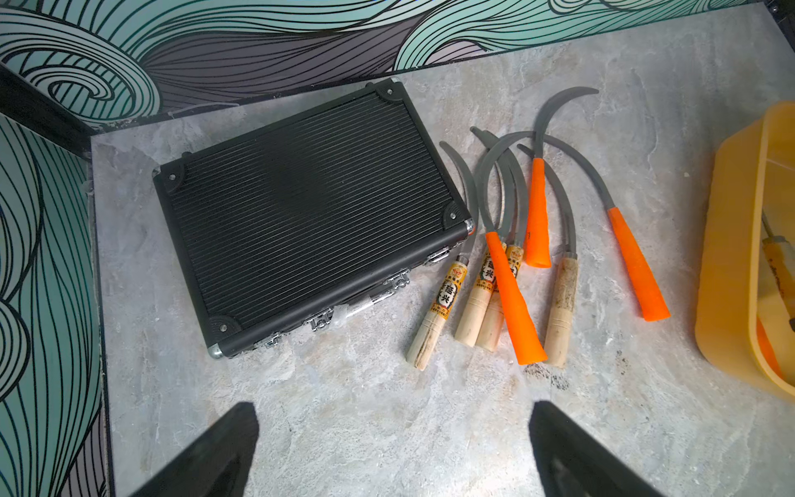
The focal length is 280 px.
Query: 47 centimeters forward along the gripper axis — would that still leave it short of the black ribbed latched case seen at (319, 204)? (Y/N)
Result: N
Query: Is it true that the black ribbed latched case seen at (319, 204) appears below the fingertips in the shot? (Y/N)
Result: N
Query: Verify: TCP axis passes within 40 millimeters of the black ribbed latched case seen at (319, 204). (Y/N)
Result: N
